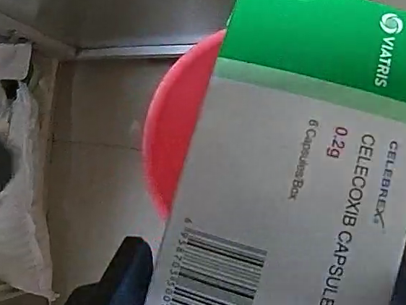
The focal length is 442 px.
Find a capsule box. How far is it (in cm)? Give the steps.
Position in the image: (301, 214)
Endpoints: (173, 208), (397, 268)
Size in pixels = sqrt((397 - 173)^2 + (268 - 208)^2) = 232 px
True size ≈ 5.2 cm
Distance from the camera = focal length * true size / size in pixels = 442 * 5.2 / 232 = 9.9 cm
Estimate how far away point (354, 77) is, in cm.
10.0
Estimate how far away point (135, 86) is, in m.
0.621
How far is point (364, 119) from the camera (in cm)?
9.8
